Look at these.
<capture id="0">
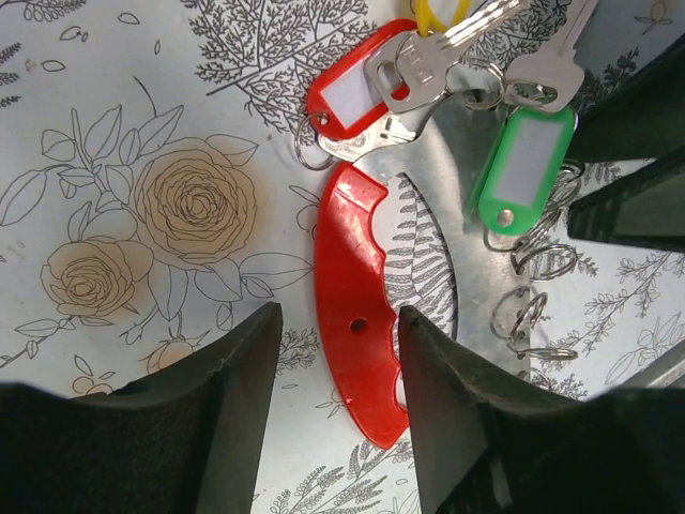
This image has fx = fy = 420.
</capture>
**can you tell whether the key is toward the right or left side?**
Right.

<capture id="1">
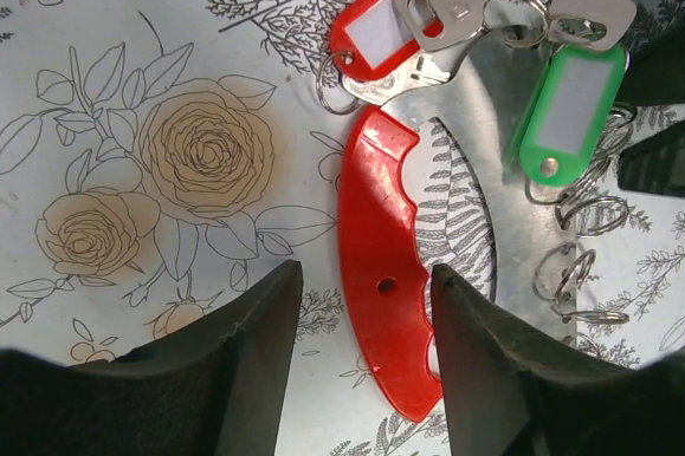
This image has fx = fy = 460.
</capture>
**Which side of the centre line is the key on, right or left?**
Right.

